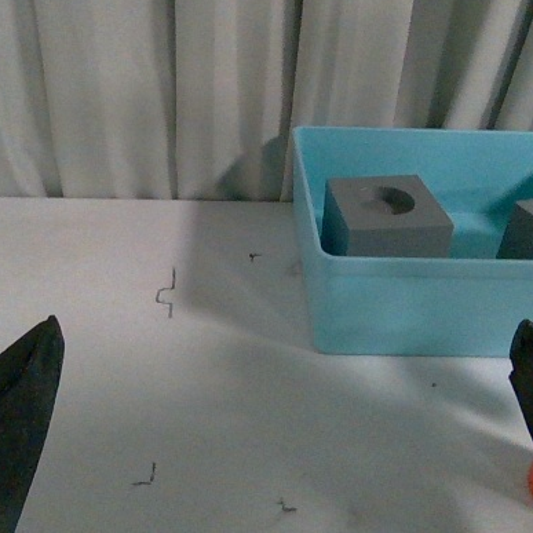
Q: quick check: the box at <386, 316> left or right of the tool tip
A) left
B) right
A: B) right
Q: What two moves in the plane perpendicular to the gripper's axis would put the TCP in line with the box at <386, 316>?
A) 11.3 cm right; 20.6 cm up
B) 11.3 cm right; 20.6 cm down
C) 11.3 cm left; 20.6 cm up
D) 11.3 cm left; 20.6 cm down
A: B) 11.3 cm right; 20.6 cm down
